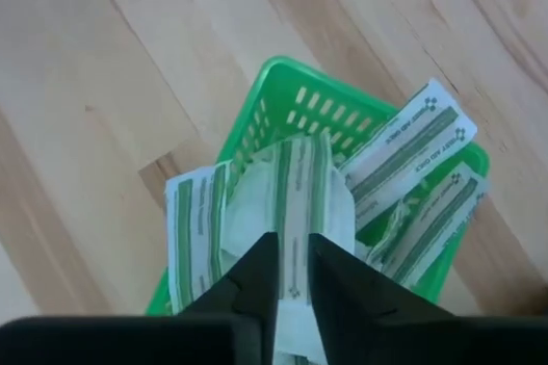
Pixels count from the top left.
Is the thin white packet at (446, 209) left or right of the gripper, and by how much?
Roughly 6.9 centimeters to the right for the thin white packet at (446, 209).
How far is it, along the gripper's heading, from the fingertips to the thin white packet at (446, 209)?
3.9 centimeters or so.
